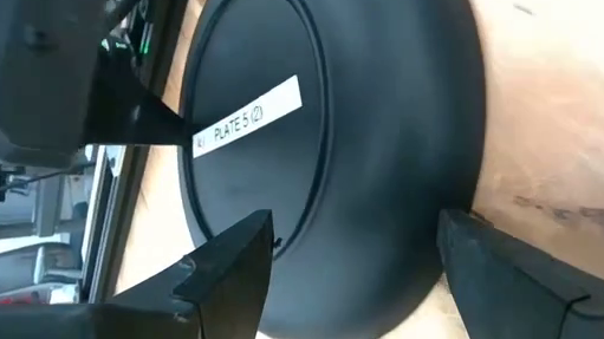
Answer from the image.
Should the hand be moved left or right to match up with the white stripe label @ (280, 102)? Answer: left
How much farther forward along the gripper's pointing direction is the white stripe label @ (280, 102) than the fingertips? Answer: 0.057 m
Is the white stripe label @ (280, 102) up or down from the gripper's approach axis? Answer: up
